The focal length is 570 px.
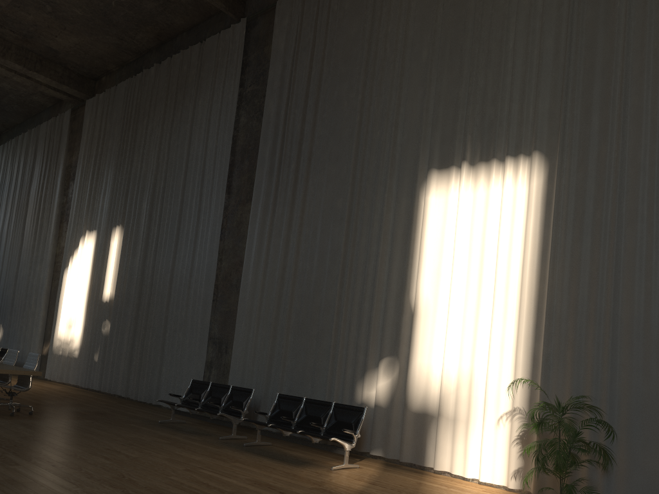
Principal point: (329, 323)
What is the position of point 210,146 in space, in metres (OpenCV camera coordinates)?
(-2.66, -3.95, 12.59)

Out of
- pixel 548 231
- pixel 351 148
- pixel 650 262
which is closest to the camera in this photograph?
pixel 650 262

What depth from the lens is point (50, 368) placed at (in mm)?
16605

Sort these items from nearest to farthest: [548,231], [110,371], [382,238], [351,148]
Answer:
1. [548,231]
2. [382,238]
3. [351,148]
4. [110,371]

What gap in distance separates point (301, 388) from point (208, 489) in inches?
167

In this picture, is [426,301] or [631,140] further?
[426,301]

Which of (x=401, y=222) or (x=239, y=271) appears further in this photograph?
(x=239, y=271)

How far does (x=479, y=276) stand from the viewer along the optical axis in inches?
306

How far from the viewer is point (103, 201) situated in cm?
1575

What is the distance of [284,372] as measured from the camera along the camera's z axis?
10079 millimetres

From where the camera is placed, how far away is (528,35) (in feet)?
25.3

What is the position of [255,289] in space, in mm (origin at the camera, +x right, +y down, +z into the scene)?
(-1426, -652, 10943)

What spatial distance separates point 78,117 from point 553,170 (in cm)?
1608

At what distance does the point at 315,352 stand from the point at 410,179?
3246 millimetres

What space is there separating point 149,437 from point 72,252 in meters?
10.2

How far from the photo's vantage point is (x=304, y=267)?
1010cm

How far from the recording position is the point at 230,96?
12355mm

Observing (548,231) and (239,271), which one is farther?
(239,271)

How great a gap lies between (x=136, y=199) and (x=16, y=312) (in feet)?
25.2

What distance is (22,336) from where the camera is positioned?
59.8 feet

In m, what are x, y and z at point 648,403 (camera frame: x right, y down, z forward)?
(3.51, 0.88, 6.23)

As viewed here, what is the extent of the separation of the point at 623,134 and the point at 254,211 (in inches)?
265

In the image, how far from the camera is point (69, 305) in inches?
638
